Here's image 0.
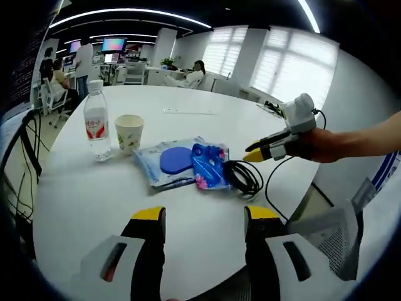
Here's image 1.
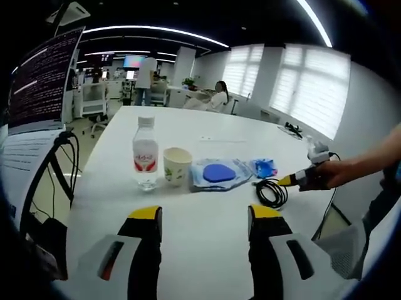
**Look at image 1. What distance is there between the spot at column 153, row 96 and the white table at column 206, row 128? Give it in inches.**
103.7 in

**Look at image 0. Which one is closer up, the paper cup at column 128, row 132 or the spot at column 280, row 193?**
the paper cup at column 128, row 132

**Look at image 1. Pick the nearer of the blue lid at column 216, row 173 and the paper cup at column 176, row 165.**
the paper cup

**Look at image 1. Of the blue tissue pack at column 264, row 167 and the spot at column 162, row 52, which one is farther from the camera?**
the spot at column 162, row 52

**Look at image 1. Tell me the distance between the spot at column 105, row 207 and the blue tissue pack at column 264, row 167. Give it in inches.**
21.4 in

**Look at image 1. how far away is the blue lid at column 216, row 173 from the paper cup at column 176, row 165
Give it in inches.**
5.9 in

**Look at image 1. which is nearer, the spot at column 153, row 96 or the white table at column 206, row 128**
the white table at column 206, row 128

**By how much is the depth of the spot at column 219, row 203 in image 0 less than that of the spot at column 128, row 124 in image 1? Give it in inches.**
13.5 in

